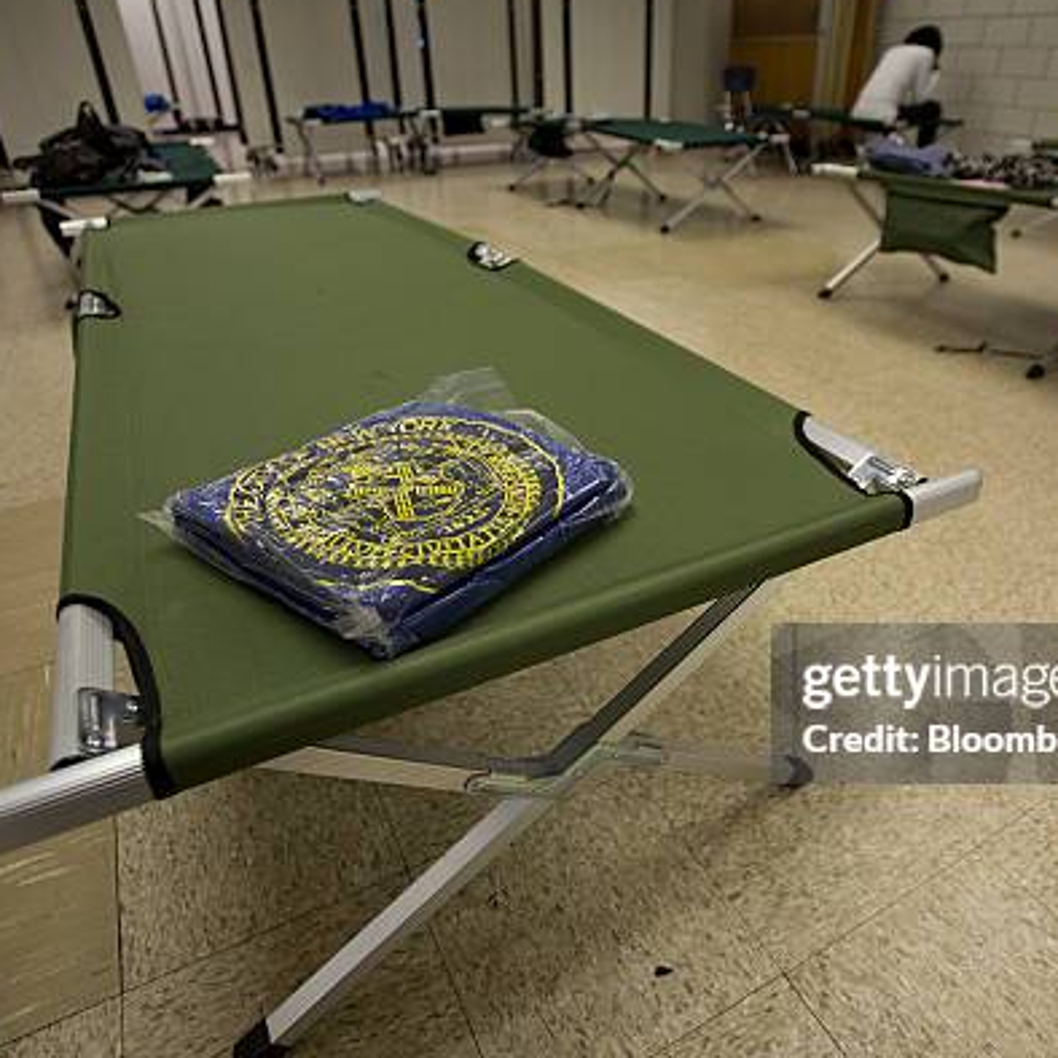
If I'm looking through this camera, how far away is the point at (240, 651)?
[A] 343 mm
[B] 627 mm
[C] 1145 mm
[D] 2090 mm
[B]

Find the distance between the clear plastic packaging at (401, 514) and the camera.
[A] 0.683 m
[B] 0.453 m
[A]

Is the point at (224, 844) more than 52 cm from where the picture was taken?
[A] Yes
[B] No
[A]

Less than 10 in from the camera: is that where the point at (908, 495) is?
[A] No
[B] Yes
[A]

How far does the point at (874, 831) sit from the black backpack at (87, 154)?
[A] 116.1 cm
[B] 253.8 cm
[B]

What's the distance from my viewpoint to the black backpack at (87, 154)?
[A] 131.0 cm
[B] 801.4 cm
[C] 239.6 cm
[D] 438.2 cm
[C]

